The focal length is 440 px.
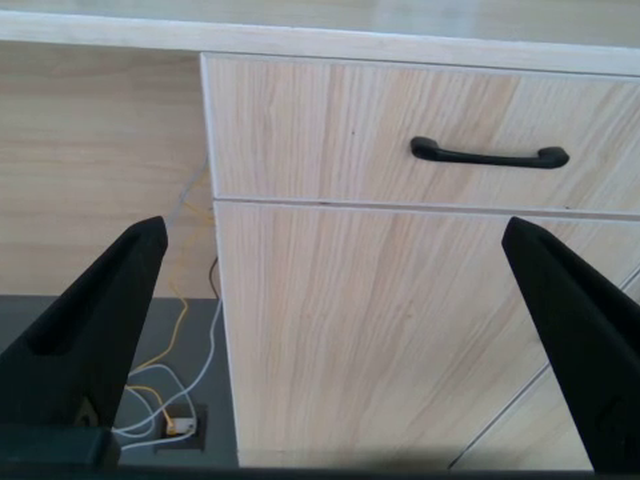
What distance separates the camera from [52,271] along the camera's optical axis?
3.652 ft

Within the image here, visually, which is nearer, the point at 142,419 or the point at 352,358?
the point at 352,358

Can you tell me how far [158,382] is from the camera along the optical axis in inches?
40.89

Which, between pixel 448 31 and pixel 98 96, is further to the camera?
pixel 98 96

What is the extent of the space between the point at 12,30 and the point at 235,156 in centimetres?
16.9

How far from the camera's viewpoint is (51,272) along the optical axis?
3.666ft

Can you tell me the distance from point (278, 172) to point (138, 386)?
868 mm

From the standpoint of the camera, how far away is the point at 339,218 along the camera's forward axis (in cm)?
41.8

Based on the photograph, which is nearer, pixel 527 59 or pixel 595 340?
pixel 595 340

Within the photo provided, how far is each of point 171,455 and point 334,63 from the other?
94.4 cm

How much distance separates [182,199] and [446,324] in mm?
642

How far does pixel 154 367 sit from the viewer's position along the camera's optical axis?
3.477 ft

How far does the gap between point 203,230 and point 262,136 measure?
706 mm

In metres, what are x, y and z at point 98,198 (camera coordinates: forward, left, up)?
(0.945, 0.489, 0.091)

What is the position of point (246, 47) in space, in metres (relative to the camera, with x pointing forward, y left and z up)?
(0.295, 0.050, 0.130)

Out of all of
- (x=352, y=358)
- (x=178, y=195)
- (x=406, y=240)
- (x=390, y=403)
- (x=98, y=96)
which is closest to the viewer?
(x=406, y=240)

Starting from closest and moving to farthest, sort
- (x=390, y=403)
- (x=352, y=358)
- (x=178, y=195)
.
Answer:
(x=352, y=358)
(x=390, y=403)
(x=178, y=195)

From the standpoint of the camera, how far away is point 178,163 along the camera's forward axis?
882 mm

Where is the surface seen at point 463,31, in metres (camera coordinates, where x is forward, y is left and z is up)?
(0.307, -0.099, 0.144)

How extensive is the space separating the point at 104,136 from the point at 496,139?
2.429 ft

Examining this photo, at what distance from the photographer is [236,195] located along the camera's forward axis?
400 mm

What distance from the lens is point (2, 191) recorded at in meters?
0.924

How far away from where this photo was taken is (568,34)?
0.320m
